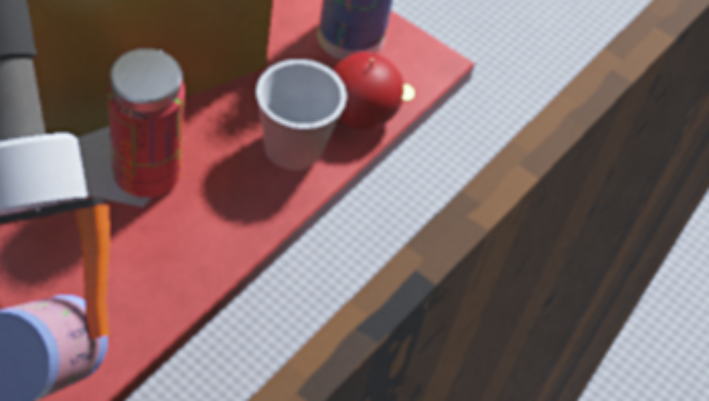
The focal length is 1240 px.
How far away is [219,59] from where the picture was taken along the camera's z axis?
117.2 cm

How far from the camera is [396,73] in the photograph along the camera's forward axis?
1.16 metres

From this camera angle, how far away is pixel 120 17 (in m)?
1.05

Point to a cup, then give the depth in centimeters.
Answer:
[302, 104], 116.3 centimeters

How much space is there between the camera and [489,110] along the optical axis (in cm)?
245.6

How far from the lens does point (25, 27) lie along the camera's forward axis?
77.3 centimetres

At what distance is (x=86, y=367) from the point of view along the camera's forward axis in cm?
77.0

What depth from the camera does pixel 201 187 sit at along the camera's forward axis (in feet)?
3.71

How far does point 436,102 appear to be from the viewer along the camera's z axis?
1.23 meters

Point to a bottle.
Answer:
(29, 353)
